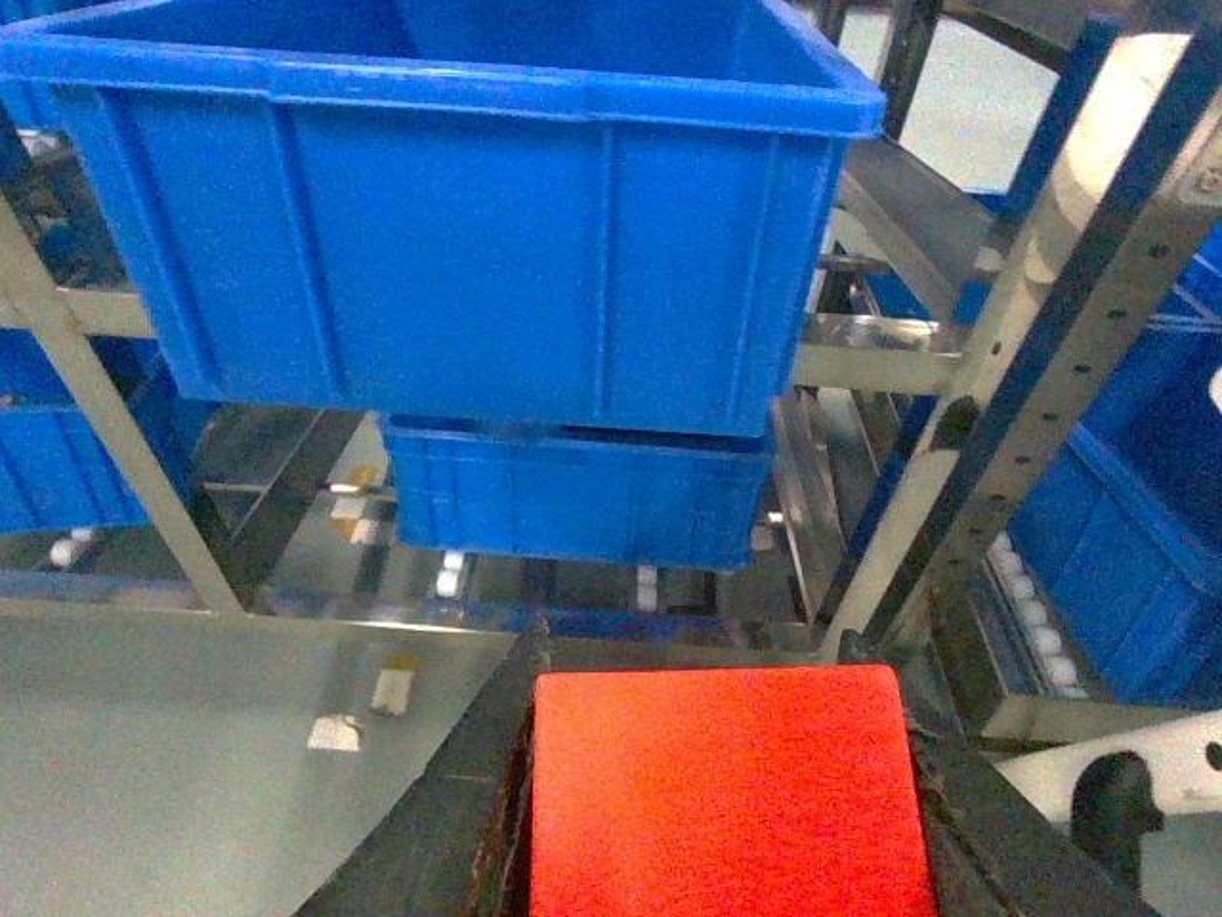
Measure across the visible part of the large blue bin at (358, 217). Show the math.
Actual span ≈ 31.7 cm
Edges: (107, 217), (823, 217)
Span in the image = 823 − 107 = 716 px
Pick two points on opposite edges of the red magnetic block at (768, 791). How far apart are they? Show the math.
Actual span ≈ 3.6 cm
Edges: (533, 791), (913, 791)
Span in the image = 913 − 533 = 380 px
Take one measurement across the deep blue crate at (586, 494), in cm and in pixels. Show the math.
Actual span ≈ 39.4 cm
Edges: (396, 483), (754, 504)
Span in the image = √((754 − 396)² + (504 − 483)²) = 359 px
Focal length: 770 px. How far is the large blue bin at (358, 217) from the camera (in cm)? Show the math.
Distance = focal length × actual span / span in the image = 770 × 31.7 / 716 = 34.1 cm
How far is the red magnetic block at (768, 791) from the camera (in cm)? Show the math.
Distance = focal length × actual span / span in the image = 770 × 3.6 / 380 = 7.3 cm
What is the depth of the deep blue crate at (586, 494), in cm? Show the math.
Distance = focal length × actual span / span in the image = 770 × 39.4 / 359 = 84.5 cm
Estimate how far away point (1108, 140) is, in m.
0.420
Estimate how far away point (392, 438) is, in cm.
80.3
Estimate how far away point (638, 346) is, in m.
0.369
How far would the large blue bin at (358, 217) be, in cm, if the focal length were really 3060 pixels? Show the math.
Distance = focal length × actual span / span in the image = 3060 × 31.7 / 716 = 135.5 cm
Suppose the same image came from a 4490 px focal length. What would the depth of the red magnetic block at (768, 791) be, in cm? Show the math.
Distance = focal length × actual span / span in the image = 4490 × 3.6 / 380 = 42.5 cm
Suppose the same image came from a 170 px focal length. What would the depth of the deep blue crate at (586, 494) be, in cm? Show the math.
Distance = focal length × actual span / span in the image = 170 × 39.4 / 359 = 18.7 cm
